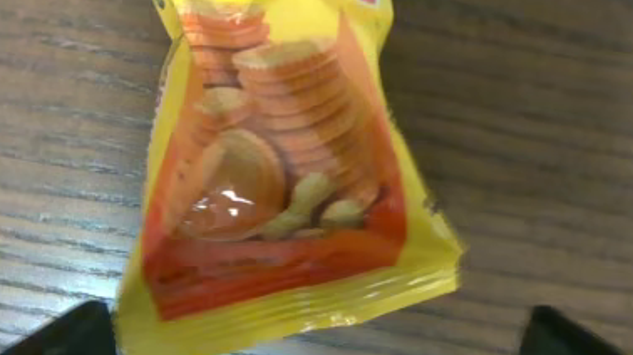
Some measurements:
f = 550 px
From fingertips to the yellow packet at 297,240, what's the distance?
My estimate: 20 millimeters.

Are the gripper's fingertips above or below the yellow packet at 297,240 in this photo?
In the photo, the gripper's fingertips are below the yellow packet at 297,240.

